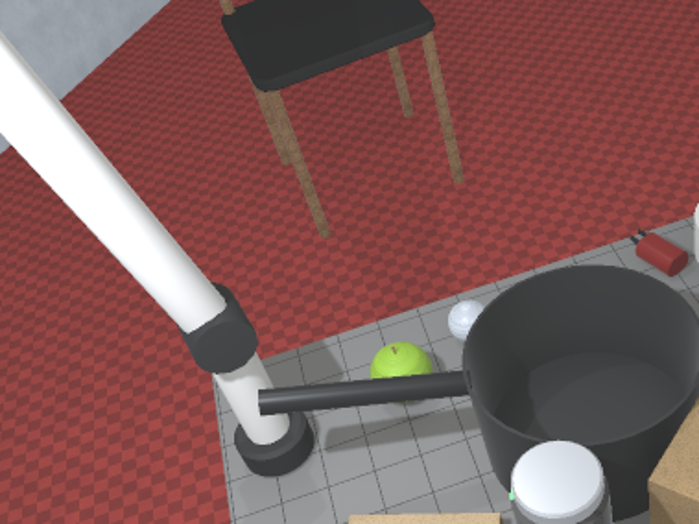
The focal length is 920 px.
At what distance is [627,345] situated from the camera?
85.0 cm

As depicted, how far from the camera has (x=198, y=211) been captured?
2.652m

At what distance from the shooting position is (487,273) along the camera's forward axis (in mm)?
2163

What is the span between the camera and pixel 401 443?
86.1 centimetres

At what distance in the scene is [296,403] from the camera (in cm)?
74.9

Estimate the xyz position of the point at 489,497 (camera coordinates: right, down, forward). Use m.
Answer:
(0.123, 0.206, 0.789)

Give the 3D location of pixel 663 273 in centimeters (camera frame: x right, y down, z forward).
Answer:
(32.7, 1.1, 93.3)

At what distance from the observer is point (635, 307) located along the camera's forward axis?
81.1 centimetres

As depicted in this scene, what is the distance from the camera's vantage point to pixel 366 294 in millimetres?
2221

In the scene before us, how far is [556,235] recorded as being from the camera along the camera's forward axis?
86.69 inches

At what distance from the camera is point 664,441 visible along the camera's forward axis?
0.683m

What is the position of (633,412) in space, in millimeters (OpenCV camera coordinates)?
(259, 136, 809)
